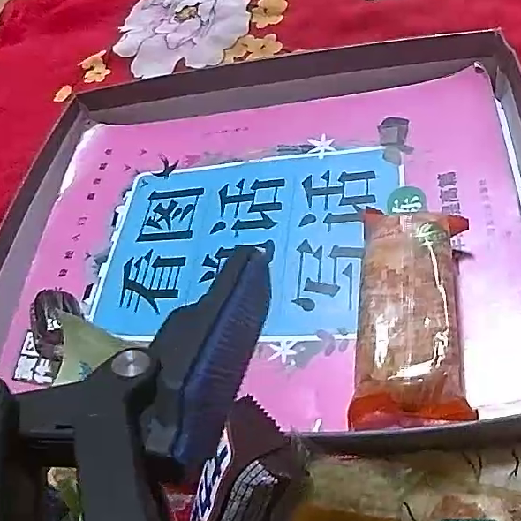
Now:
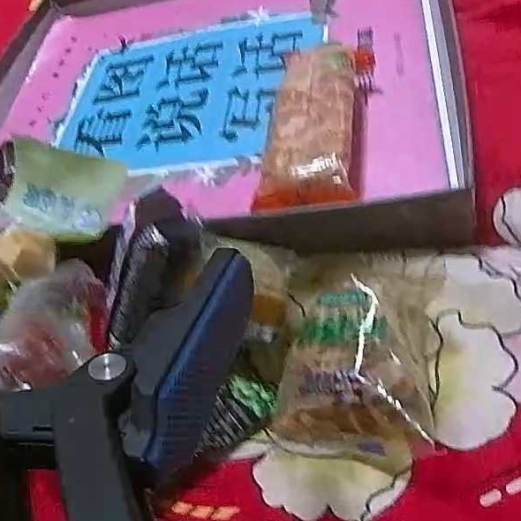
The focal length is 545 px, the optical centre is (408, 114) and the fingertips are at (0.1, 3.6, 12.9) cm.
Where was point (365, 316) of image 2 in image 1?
out of view
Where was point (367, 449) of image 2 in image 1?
out of view
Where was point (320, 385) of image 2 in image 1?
out of view
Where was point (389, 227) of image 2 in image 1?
[503, 434]
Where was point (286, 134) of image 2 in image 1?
[382, 325]
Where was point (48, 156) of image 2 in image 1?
[100, 339]
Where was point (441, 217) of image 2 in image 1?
out of view
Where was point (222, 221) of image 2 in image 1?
[324, 436]
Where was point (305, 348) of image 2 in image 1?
out of view
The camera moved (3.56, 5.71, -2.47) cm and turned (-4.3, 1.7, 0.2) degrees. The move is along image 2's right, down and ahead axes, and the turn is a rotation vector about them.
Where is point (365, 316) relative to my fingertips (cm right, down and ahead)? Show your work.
Match in image 1: out of view, so can't triangulate
Estimated depth ≈ 15.8 cm
Right of the camera ≈ -1.3 cm
Down from the camera ≈ 6.2 cm
Offset = (right, down, depth) - fingertips = (-1.3, 6.2, 15.8) - (0.1, 3.6, 12.9) = (-1.4, 2.6, 2.9) cm
Would closing now pinch that exact spot? no
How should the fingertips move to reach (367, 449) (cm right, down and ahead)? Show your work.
Match in image 1: out of view, so can't triangulate
Estimated depth ≈ 14.3 cm
Right of the camera ≈ -1.2 cm
Down from the camera ≈ 10.2 cm
Offset = (right, down, depth) - fingertips = (-1.2, 10.2, 14.3) - (0.1, 3.6, 12.9) = (-1.3, 6.6, 1.4) cm
Would closing now pinch that exact spot? no
